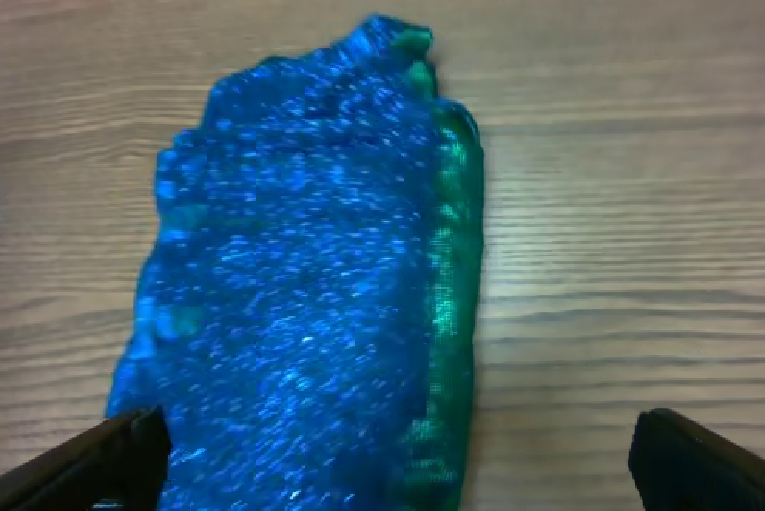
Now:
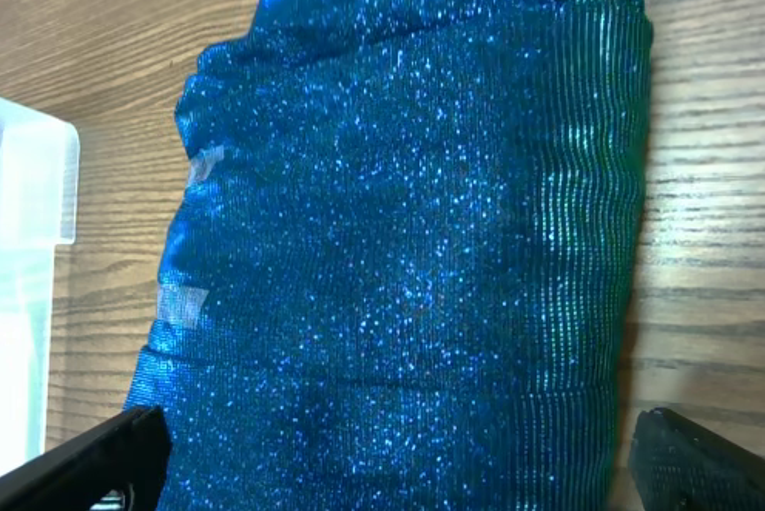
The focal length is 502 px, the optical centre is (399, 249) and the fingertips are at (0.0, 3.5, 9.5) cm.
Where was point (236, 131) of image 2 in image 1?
[217, 195]
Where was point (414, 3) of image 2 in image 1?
[352, 127]
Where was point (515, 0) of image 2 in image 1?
[416, 135]
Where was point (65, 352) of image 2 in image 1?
out of view
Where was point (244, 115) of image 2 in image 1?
[225, 183]
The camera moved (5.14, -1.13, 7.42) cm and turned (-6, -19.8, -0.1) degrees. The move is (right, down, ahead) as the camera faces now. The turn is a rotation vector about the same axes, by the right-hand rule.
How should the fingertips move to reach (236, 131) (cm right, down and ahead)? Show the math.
In image 1: (217, 195)
Lens distortion: small
With the camera's turn undone = (217, 195) rotated by (6, 19.8, 0.1) degrees = (397, 145)
Parallax in x = 397 − 236 = 161 px
Pixels from centre = 397 − 399 = -2 px
Depth = (focal length × move right − pixels from centre × move ahead) / parallax = (502 × 5.14 − (-2) × 7.42) / 161 = (2580.28 − (-14.84)) / 161 = 2595.12 / 161 = 16.1 cm
Right of the camera = (x − centre x) × depth / focal length = (236 − 399) × 16.1 / 502 = -5.2 cm
Down from the camera = (y − centre y) × depth / focal length = (131 − 249) × 16.1 / 502 = -3.8 cm
Offset = (right, down, depth) − fingertips = (-5.2, -3.8, 16.1) − (0.0, 3.5, 9.5) = (-5.2, -7.3, 6.6) cm
Between the fingers? no
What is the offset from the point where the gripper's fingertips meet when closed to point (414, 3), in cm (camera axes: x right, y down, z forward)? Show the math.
In image 1: (352, 127)
Lens distortion: small
With the camera's turn undone = (352, 127) rotated by (6, 19.8, 0.1) degrees = (530, 65)
Parallax in x = 530 − 414 = 116 px
Pixels from centre = 530 − 399 = 131 px
Depth = (focal length × move right − pixels from centre × move ahead) / parallax = (502 × 5.14 − 131 × 7.42) / 116 = (2580.28 − 972.02) / 116 = 1608.26 / 116 = 13.9 cm
Right of the camera = (x − centre x) × depth / focal length = (414 − 399) × 13.9 / 502 = 0.4 cm
Down from the camera = (y − centre y) × depth / focal length = (3 − 249) × 13.9 / 502 = -6.8 cm
Offset = (right, down, depth) − fingertips = (0.4, -6.8, 13.9) − (0.0, 3.5, 9.5) = (0.4, -10.3, 4.4) cm
Between the fingers? no
